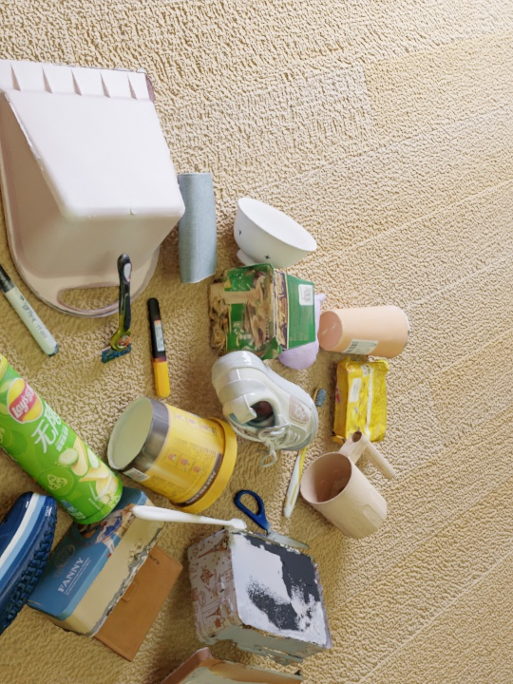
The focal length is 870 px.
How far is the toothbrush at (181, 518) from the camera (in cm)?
100.8
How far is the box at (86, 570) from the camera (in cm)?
97.8
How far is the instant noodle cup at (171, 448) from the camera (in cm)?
102.7
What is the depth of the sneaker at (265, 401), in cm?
109.6
